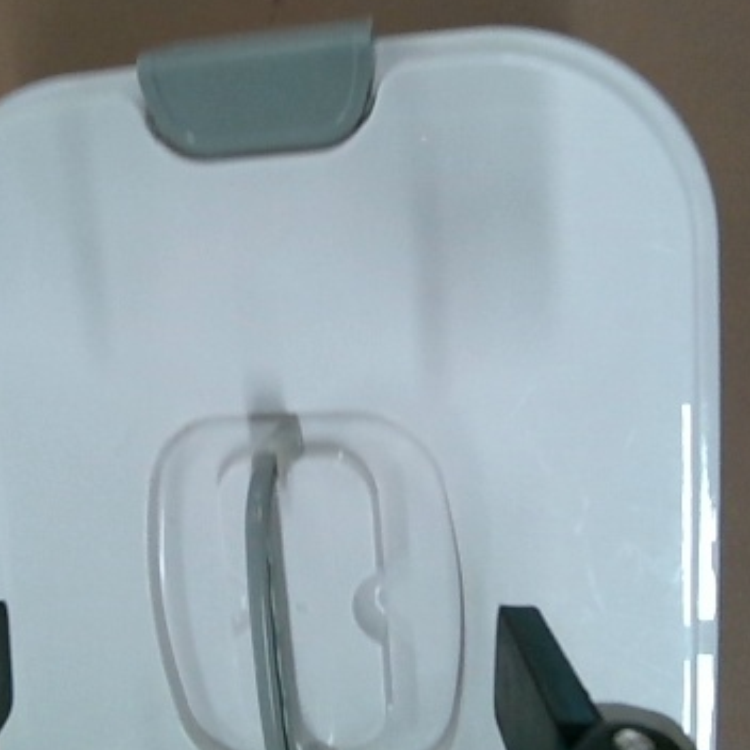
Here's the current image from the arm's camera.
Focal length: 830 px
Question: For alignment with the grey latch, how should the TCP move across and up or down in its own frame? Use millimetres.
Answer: 1 mm to the right and 122 mm up.

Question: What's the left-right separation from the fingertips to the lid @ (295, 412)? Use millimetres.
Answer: 7 mm to the right.

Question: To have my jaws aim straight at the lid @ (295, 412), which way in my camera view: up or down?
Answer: Up.

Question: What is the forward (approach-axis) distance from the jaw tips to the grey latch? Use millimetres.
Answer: 64 mm.

